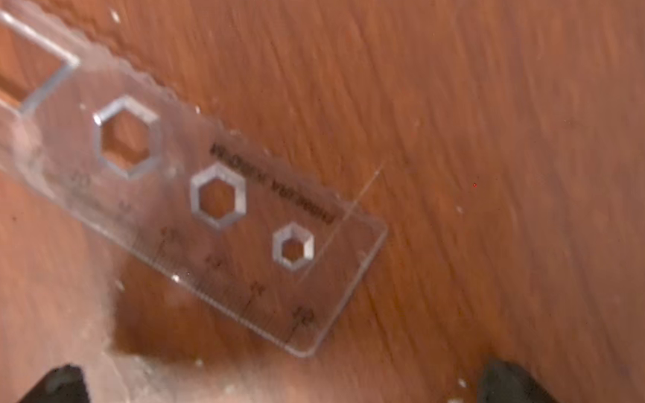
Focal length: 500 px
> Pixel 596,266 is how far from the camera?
Depth: 9.8 cm.
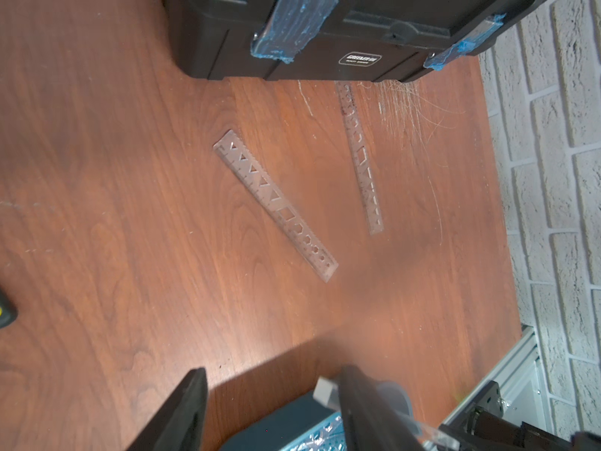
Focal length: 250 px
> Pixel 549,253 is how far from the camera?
Depth: 61.1 cm.
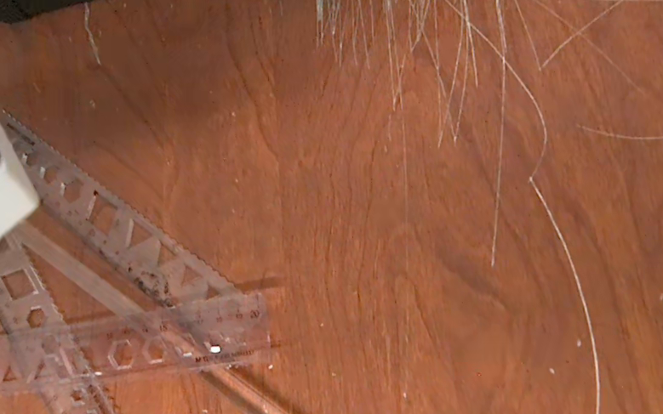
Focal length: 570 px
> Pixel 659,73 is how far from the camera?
Depth: 30.5 cm.
